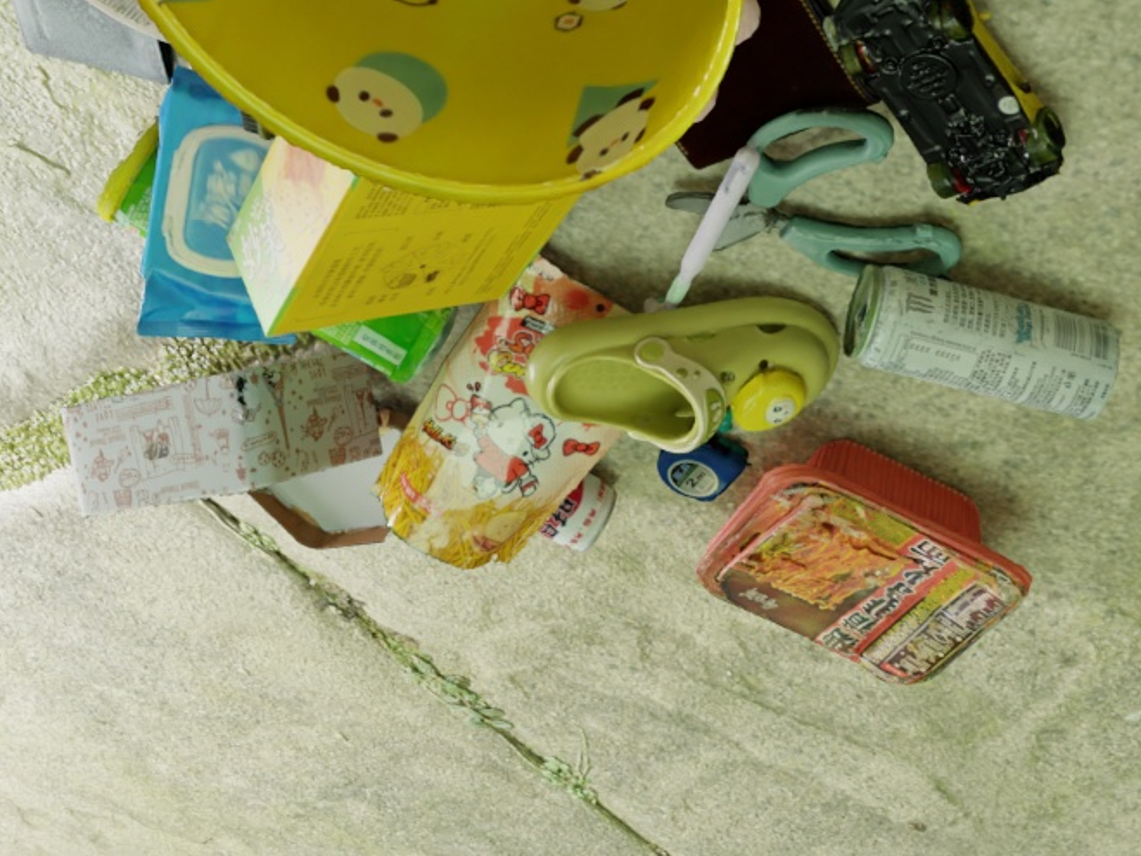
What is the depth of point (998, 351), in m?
0.861
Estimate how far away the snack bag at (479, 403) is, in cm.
101.0
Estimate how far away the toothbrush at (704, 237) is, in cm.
90.4
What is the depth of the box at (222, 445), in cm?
111.5
